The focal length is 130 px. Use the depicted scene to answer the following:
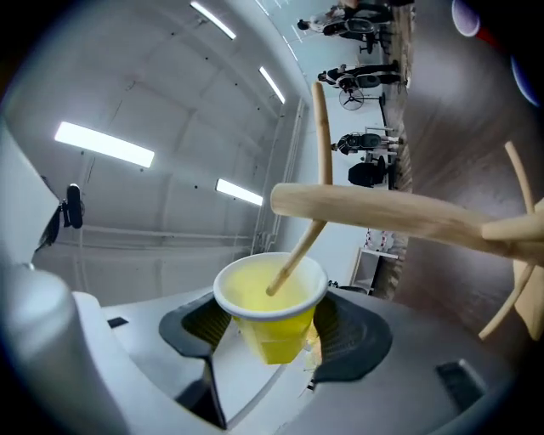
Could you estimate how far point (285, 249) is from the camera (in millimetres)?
3676

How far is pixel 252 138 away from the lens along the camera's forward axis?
3314 mm

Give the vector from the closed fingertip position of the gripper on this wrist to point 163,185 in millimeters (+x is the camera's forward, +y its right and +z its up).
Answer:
(1657, -1841, 695)

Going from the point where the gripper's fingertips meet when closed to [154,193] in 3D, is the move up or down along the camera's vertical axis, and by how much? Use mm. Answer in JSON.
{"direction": "up", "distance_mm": 547}

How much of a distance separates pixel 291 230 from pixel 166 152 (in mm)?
3398

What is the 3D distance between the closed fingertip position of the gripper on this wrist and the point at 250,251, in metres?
3.516

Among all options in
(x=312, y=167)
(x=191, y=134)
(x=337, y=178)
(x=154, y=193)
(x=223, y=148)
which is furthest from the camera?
(x=312, y=167)

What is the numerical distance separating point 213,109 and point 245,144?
1202mm

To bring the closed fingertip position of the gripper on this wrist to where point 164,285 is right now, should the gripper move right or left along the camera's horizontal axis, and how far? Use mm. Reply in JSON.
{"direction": "left", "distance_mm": 1929}

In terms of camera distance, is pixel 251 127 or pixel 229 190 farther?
pixel 251 127

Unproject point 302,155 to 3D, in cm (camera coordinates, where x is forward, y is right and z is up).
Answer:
(365.0, 93.7, 211.4)

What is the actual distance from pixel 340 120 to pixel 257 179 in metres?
3.200

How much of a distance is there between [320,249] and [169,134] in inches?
159.49

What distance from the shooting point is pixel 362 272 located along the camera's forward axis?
2536mm

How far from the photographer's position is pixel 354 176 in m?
2.641

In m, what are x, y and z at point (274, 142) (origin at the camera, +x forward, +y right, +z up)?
(3.097, 0.081, 2.163)

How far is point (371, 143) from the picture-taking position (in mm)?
1914

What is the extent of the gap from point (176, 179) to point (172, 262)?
1.486m

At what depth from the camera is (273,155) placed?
3.086m

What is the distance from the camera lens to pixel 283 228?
12.366 feet

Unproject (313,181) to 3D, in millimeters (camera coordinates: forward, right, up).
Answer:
(3390, 1151, 1164)

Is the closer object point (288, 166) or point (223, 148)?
point (223, 148)

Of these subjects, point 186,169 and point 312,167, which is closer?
point 186,169

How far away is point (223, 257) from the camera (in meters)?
2.892

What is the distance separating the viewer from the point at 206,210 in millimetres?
2536

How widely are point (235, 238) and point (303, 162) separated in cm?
294.0

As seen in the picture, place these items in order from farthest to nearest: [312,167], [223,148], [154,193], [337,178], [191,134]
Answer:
1. [312,167]
2. [337,178]
3. [223,148]
4. [191,134]
5. [154,193]
